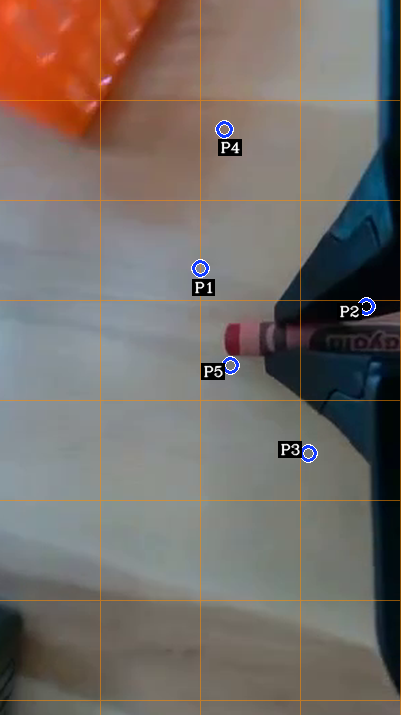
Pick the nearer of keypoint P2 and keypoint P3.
Keypoint P2.
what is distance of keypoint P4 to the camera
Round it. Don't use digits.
Twelve centimetres.
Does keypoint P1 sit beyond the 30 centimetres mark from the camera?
No.
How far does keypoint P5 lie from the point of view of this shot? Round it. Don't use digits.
Twelve centimetres.
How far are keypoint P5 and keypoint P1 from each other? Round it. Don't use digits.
Three centimetres.
